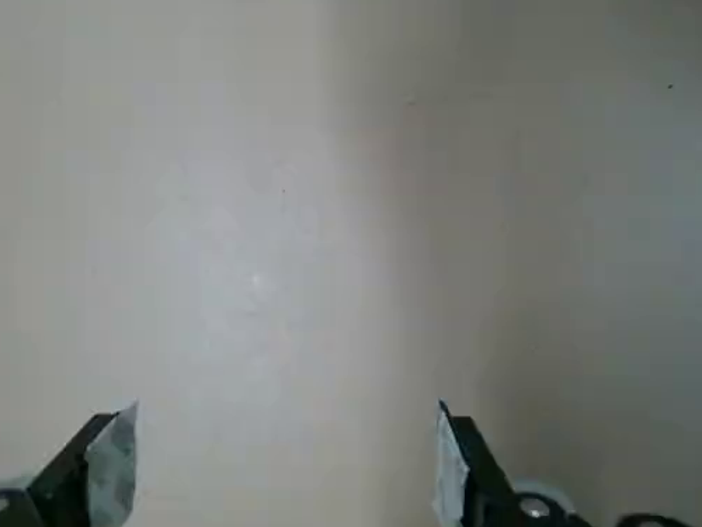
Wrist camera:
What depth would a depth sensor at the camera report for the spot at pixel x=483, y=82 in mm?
417 millimeters
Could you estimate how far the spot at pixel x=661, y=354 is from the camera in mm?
477 millimeters
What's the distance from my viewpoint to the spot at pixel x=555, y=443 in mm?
501 millimeters
